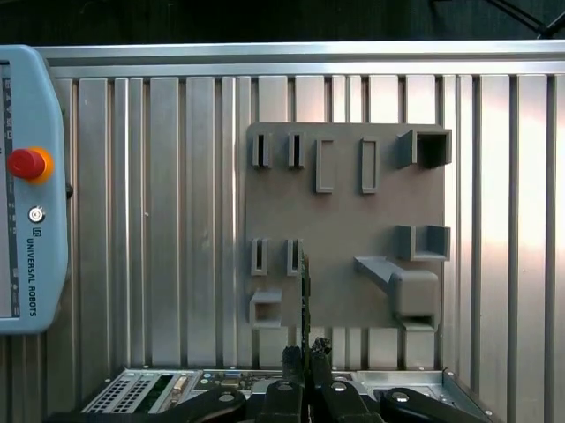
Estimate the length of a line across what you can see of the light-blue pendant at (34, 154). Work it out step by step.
True size ≈ 28.8 cm
Edge pixels: (34, 49), (34, 333)
Size in the image = 333 - 49 = 284 px
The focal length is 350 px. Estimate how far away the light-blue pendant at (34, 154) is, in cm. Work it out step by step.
Depth = focal length * true size / size in the image = 350 * 28.8 / 284 = 35.5 cm
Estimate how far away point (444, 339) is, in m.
0.376
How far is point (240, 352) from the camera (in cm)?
38.1
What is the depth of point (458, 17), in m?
1.150
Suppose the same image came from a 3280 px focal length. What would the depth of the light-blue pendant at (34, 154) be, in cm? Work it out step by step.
Depth = focal length * true size / size in the image = 3280 * 28.8 / 284 = 332.6 cm
